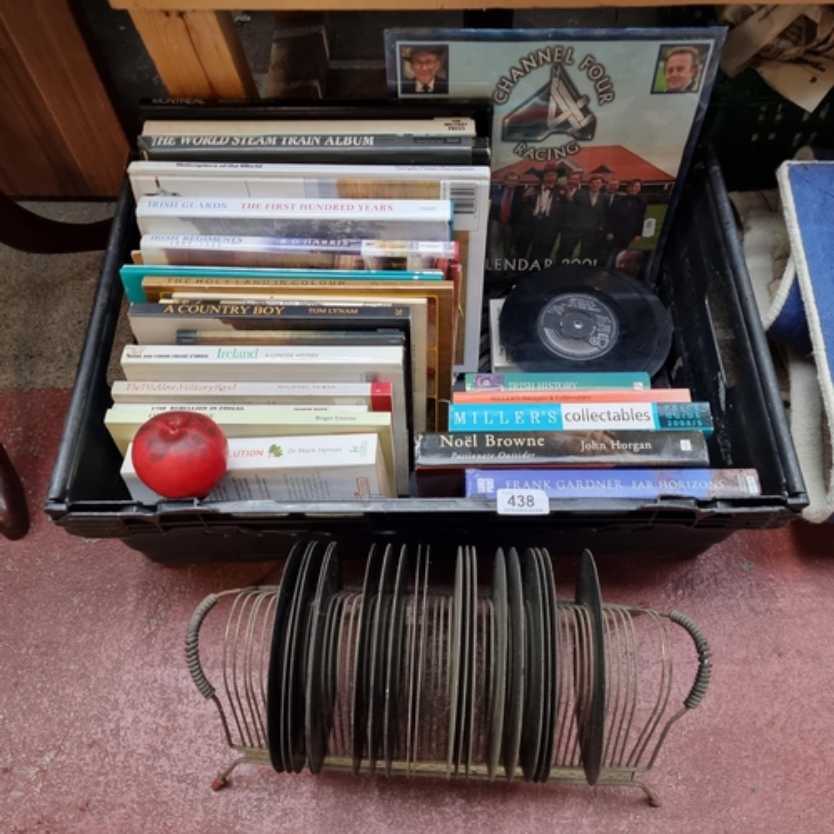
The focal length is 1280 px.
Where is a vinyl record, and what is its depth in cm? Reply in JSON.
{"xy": [584, 322], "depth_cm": 121.6}
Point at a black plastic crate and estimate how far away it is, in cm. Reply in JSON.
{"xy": [446, 526], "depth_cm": 108.6}
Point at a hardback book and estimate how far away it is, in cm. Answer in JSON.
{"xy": [352, 187], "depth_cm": 108.8}
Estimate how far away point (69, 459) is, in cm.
104.9
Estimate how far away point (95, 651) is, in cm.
117.0
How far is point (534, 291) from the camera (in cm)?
124.1
